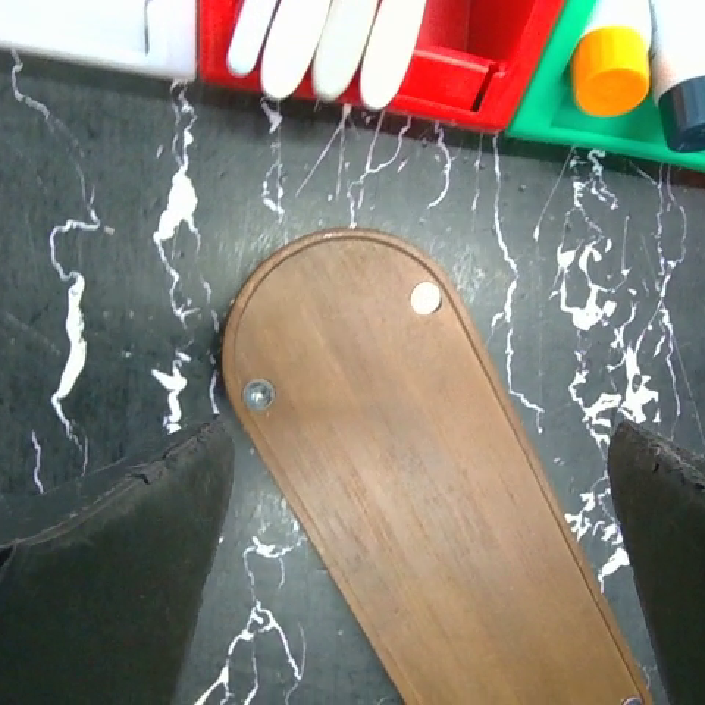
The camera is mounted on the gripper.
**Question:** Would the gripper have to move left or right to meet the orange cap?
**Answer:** right

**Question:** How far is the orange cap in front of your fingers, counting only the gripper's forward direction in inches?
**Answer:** ~5.8 inches

